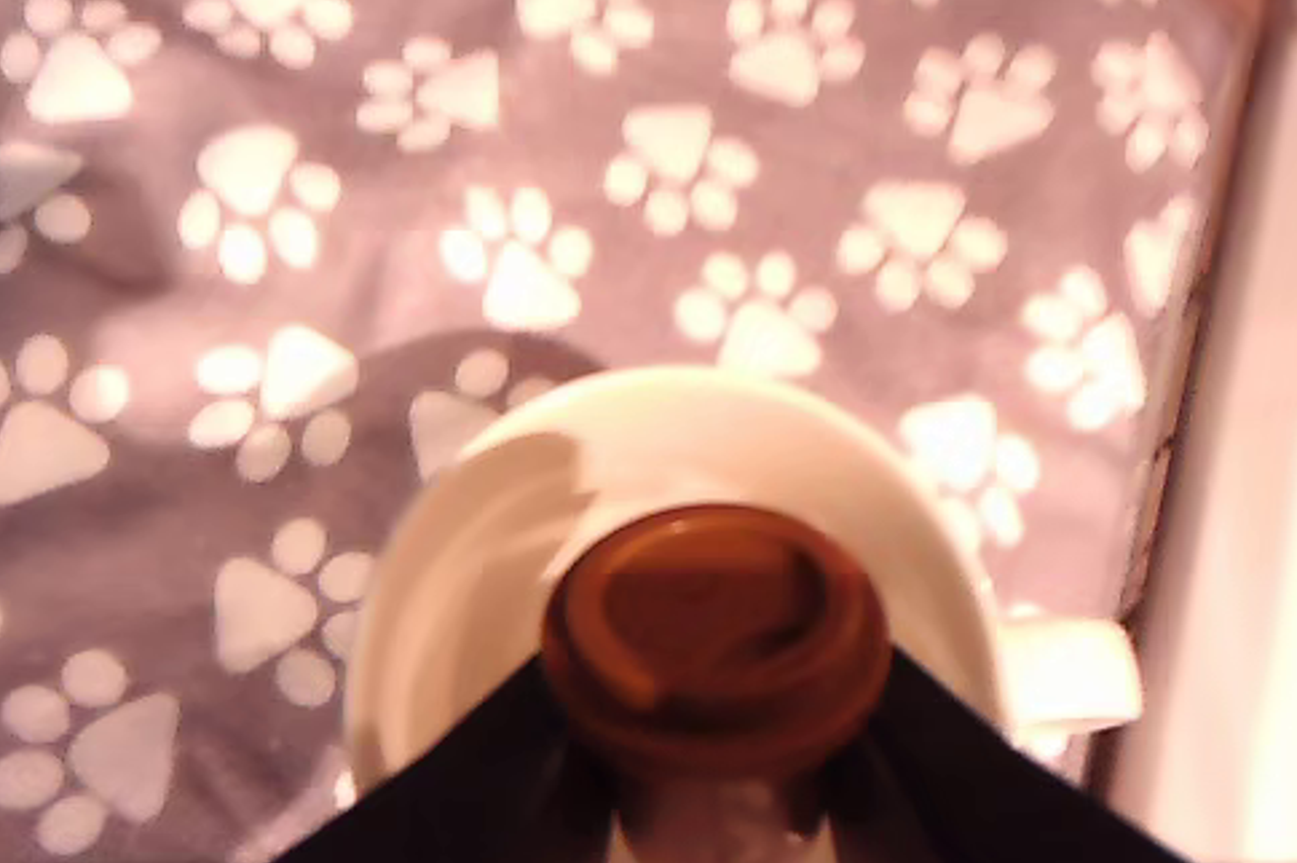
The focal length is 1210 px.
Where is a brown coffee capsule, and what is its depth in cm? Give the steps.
Position in the image: (716, 644)
Endpoints: (652, 514), (810, 837)
Apparent size = √((810 − 652)² + (837 − 514)²) = 360 px
True size ≈ 3.3 cm
Depth = focal length × true size ÷ apparent size = 1210 × 3.3 ÷ 360 = 11.1 cm
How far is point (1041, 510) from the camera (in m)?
0.243
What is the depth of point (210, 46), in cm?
25.7
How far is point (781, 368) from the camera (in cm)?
24.7
